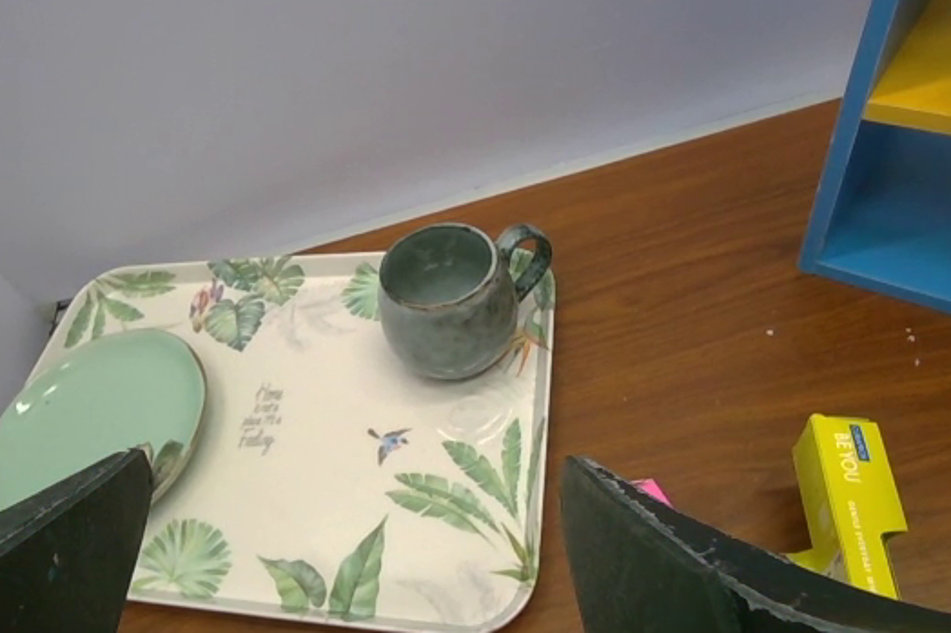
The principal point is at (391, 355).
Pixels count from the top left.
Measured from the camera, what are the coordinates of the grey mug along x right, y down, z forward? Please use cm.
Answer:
(2.4, -6.2, 49.8)
